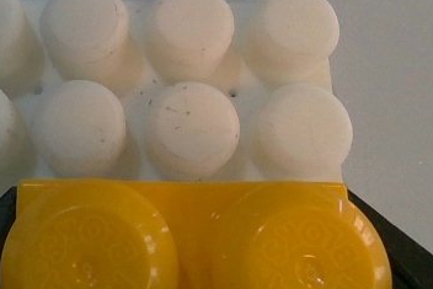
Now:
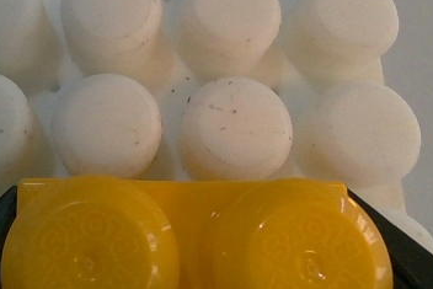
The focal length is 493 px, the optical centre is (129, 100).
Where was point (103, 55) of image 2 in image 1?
[77, 65]
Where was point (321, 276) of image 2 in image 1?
moved
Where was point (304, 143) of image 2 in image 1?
[251, 138]
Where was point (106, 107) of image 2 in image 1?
[78, 110]
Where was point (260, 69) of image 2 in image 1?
[218, 74]
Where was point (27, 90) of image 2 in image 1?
[13, 95]
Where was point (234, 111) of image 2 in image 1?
[188, 112]
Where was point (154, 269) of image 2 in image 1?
moved
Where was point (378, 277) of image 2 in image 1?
on the gripper
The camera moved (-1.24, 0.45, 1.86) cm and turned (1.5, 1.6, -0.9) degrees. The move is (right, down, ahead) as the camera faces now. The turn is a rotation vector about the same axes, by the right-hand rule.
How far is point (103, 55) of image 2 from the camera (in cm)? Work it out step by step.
Same point in image 1: (77, 65)
Lens distortion: small
Without the rotation = (77, 65) rotated by (-1.5, -1.6, 0.9) degrees = (64, 77)
Disparity in x = 64 − 103 = -39 px
Pixels from centre = 64 − 129 = -65 px
Depth = (focal length × move right − pixels from centre × move ahead) ÷ disparity = (493 × (-1.24) − (-65) × 1.86) ÷ (-39) = (-611.32 − (-120.9)) ÷ (-39) = -490.42 ÷ (-39) = 12.6 cm
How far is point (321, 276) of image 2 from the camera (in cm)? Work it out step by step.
Same point in image 1: it moved, so can't triangulate
Depth by eye ≈ 6.8 cm
